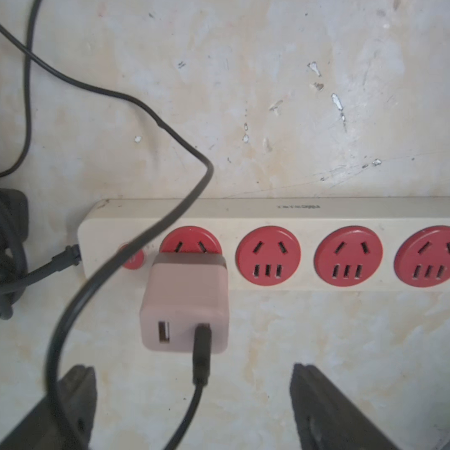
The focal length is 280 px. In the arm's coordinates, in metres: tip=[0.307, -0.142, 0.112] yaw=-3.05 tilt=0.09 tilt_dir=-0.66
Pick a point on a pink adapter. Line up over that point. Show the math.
Pink adapter: at (184, 300)
Going straight down, the gripper lands at: (190, 299)
Gap right in the picture ≈ -0.003 m
Gap up in the picture ≈ 0.000 m
Picture right, in the arm's axes = (cos(yaw), sin(yaw)) = (cos(-3.05), sin(-3.05)) = (-0.996, -0.091)
Picture up, in the arm's axes = (-sin(yaw), cos(yaw)) = (0.091, -0.996)
Move = gap right × picture right + gap up × picture up = -0.003 × (-0.996, -0.091) + 0.000 × (0.091, -0.996) = (0.003, 0.000) m
Goal = tip + move = (0.307, -0.142) + (0.003, 0.000) = (0.310, -0.142) m
Length of the move = √(0.003² + 0.000²) = 0.003 m
Lined up already (within 0.02 m)? 0.003 < 0.02, so yes
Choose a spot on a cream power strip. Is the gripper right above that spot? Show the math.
Cream power strip: at (316, 213)
Going straight down, the gripper lands at: (190, 299)
Gap right in the picture ≈ 0.069 m
Gap up in the picture ≈ 0.021 m
Picture right, in the arm's axes = (cos(yaw), sin(yaw)) = (cos(-3.05), sin(-3.05)) = (-0.996, -0.091)
Picture up, in the arm's axes = (-sin(yaw), cos(yaw)) = (0.091, -0.996)
Move = gap right × picture right + gap up × picture up = 0.069 × (-0.996, -0.091) + 0.021 × (0.091, -0.996) = (-0.067, -0.027) m
Goal = tip + move = (0.307, -0.142) + (-0.067, -0.027) = (0.240, -0.169) m
Length of the move = √((-0.067)² + (-0.027)²) = 0.072 m
Lined up (within 0.02 m)? 0.072 ≥ 0.02, so no
